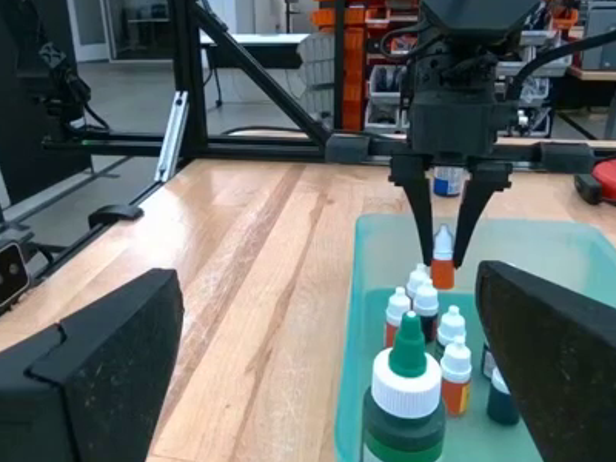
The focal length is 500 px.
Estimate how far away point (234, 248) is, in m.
0.511
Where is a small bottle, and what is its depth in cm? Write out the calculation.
Location: (455, 364)
Edges: (455, 339), (455, 415)
Span in pixels = 415 - 339 = 76 px
Physical span ~ 4.5 cm
Distance = focal length * physical span / span in pixels = 500 * 4.5 / 76 = 29.6 cm
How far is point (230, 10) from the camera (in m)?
4.361
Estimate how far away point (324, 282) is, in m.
0.445
